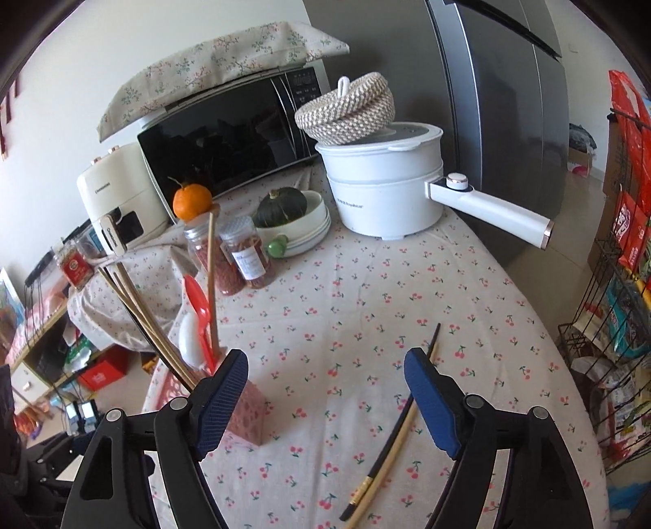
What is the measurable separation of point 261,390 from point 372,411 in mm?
137

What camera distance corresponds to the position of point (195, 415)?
6.8cm

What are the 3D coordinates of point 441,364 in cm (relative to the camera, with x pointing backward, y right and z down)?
(-25.1, 12.8, 8.8)

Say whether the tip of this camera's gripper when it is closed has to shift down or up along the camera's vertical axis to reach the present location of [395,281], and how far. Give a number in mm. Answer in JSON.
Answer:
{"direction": "up", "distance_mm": 43}

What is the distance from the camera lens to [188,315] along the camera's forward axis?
20.2 cm

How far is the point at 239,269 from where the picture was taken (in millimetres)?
405

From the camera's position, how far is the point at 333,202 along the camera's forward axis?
2.023 feet

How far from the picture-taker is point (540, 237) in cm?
22.6

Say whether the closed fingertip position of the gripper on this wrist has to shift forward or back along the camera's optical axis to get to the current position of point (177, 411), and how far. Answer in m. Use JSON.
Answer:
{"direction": "back", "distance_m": 0.063}

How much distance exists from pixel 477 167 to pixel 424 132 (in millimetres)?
163

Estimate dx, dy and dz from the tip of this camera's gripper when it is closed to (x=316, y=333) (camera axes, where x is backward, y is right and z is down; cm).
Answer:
(-20.3, -1.6, 2.6)

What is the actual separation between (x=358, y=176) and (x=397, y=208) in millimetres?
82

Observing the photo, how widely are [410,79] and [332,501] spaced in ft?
2.455

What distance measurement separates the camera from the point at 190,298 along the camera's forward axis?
0.185 meters

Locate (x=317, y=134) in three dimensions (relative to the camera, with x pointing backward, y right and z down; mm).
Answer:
(-338, -15, -236)

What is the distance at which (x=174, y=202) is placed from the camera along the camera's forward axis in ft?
1.344

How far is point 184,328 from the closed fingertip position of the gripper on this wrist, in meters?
0.147

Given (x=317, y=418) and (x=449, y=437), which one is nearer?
(x=449, y=437)

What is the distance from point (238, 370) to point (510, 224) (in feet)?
1.124

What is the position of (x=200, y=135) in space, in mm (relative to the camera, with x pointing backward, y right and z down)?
(-431, -281, -335)

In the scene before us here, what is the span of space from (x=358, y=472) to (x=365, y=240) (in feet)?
1.238

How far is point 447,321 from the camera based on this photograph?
29.0cm

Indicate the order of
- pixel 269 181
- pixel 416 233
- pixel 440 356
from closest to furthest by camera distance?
pixel 440 356 < pixel 416 233 < pixel 269 181

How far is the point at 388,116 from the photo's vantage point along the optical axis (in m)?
0.316

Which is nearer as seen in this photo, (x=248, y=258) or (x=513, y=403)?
(x=513, y=403)

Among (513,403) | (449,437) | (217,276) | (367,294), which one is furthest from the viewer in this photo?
(217,276)

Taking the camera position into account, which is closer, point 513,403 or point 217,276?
point 513,403
